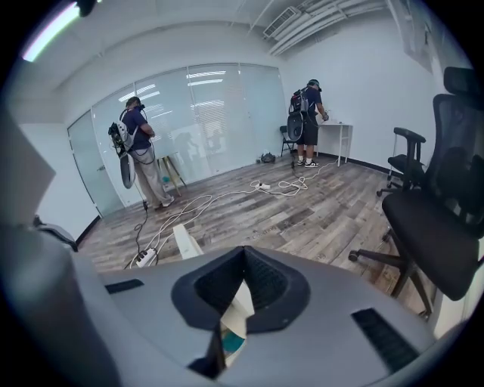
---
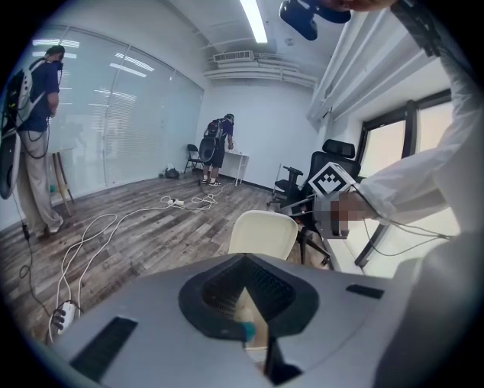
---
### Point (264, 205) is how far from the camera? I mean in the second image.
6.7 feet

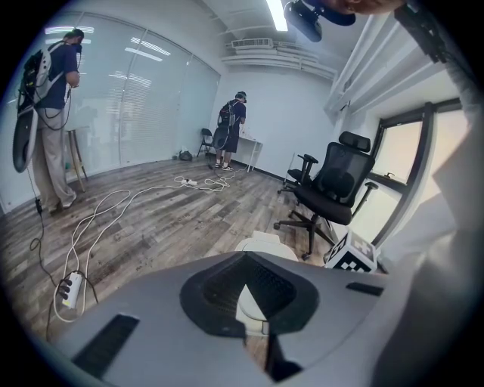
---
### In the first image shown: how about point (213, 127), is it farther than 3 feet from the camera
Yes

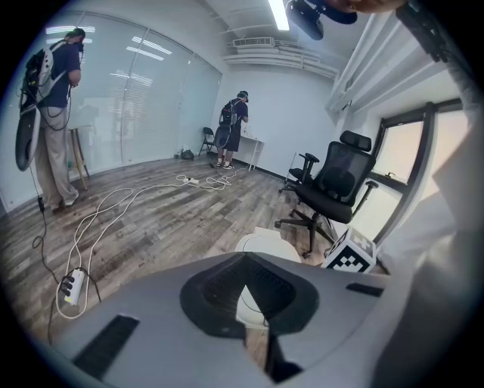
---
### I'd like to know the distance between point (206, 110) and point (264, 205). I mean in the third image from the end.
9.9 feet

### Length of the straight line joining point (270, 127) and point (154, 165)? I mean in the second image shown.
9.2 feet

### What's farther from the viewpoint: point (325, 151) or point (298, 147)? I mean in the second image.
Point (298, 147)

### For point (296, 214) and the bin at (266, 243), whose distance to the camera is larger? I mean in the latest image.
Point (296, 214)

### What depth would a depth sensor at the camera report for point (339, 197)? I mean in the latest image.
3.2 feet

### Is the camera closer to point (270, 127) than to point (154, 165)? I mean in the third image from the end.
No

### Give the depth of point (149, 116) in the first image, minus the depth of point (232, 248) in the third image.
2.7 feet

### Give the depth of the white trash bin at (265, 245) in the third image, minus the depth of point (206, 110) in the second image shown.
-8.0 feet

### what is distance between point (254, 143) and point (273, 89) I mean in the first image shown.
5.0 feet

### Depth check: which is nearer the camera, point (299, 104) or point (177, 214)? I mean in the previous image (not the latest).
Point (177, 214)

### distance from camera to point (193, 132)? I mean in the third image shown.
8.5 feet

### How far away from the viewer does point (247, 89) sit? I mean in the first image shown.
6.8 feet

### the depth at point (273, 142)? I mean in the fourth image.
8.7 feet

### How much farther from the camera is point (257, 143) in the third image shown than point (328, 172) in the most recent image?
5.8 feet

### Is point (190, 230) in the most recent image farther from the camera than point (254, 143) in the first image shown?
No

